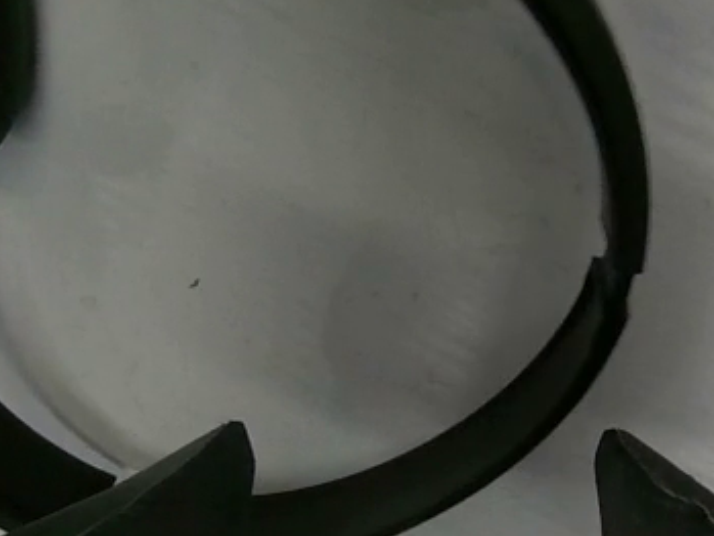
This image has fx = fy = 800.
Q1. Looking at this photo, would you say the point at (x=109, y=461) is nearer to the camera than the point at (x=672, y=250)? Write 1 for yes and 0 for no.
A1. 0

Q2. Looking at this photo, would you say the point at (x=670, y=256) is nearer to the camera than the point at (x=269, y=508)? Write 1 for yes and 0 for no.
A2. 1

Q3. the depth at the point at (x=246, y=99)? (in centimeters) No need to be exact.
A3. 17 centimetres

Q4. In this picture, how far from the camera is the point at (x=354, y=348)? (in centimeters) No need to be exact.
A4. 18 centimetres

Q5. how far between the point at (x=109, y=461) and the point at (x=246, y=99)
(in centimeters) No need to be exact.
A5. 10 centimetres

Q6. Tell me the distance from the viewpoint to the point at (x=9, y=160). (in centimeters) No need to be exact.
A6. 19 centimetres

